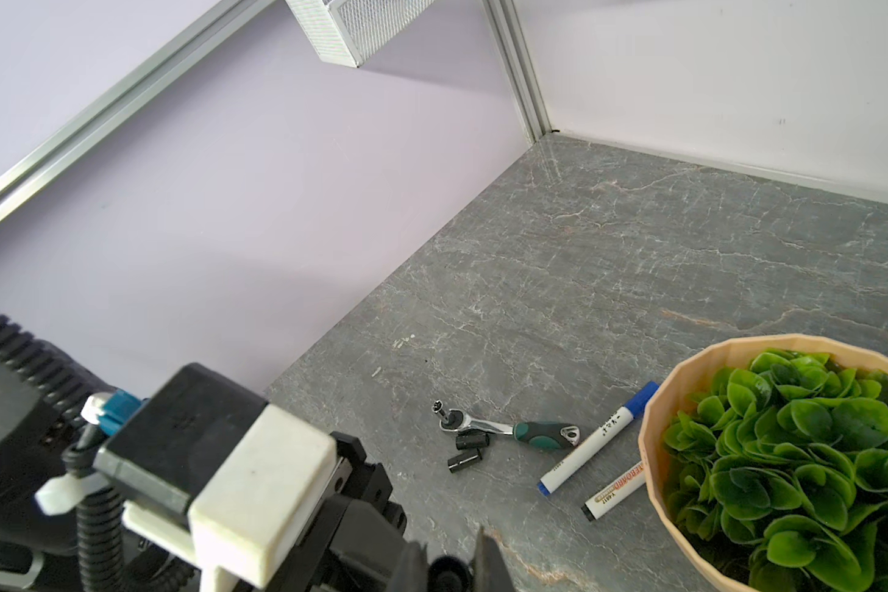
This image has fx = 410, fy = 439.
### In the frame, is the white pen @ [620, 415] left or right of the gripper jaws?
right

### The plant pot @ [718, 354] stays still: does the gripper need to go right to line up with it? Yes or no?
Yes.

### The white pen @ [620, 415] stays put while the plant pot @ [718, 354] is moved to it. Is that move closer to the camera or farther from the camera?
farther

